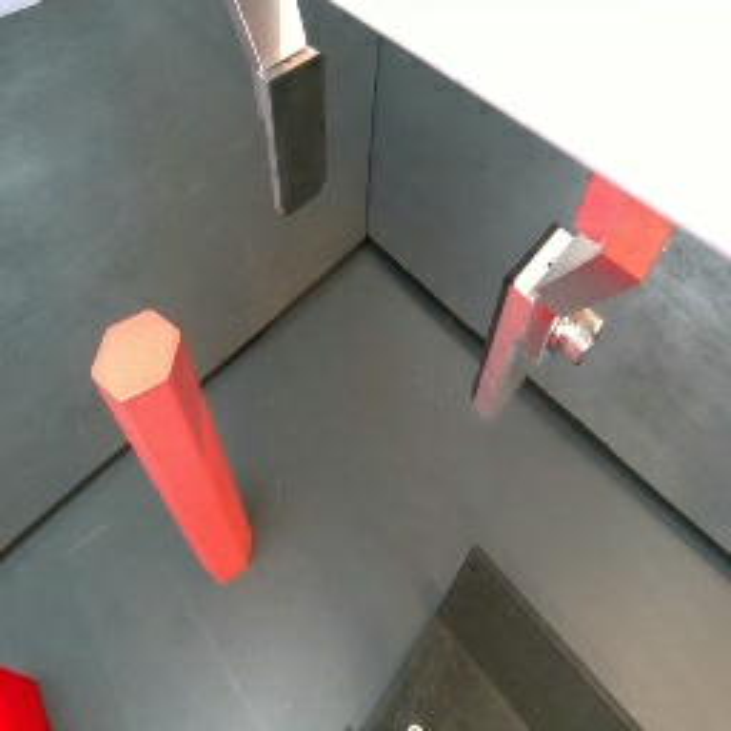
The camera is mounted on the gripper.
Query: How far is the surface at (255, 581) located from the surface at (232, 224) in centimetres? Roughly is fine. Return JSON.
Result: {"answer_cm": 20}
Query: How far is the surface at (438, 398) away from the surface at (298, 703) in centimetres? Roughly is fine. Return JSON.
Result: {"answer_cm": 18}
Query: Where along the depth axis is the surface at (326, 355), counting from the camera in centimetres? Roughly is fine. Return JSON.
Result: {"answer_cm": 36}
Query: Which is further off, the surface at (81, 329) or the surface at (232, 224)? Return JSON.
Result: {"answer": "surface at (232, 224)"}
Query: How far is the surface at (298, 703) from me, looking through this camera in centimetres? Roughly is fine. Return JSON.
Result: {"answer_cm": 24}
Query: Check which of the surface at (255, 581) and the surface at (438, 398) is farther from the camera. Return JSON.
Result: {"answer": "surface at (438, 398)"}
